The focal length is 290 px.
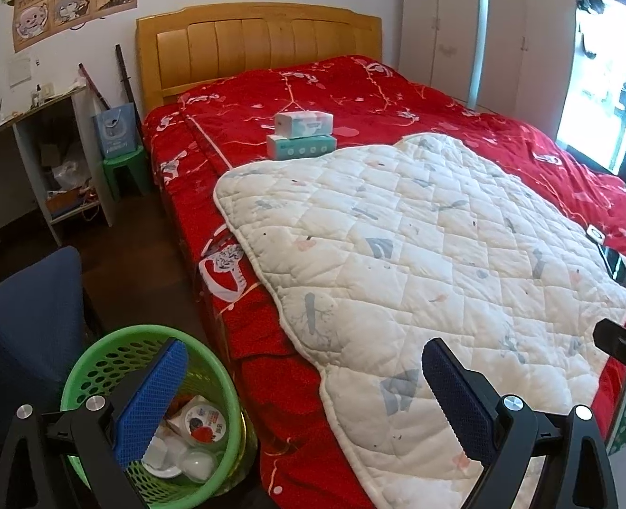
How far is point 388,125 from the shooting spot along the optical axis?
0.963m

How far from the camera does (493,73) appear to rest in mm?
1507

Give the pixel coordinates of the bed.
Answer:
(469,108)

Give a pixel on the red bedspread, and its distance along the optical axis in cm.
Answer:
[265,327], 37.7 cm

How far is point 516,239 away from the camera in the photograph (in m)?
0.441

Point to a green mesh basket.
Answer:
(90, 355)

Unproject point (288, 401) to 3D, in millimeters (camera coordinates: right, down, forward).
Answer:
(-27, 166, 300)

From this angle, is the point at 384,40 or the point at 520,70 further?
the point at 384,40

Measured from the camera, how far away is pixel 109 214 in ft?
4.221

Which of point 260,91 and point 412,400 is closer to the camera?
point 412,400

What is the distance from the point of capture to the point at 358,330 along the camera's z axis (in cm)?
28.9

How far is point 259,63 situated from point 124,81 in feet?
2.794

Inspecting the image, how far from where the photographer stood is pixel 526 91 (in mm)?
1351

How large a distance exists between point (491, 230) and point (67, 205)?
175.4 centimetres

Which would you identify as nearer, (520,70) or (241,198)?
(241,198)

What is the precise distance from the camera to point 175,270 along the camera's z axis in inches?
43.55

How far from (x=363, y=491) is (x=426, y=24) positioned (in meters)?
2.665

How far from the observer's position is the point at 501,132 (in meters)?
1.115

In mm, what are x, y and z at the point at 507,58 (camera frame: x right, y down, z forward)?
(1352, -1353, 1344)

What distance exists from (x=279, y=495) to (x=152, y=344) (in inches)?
11.08
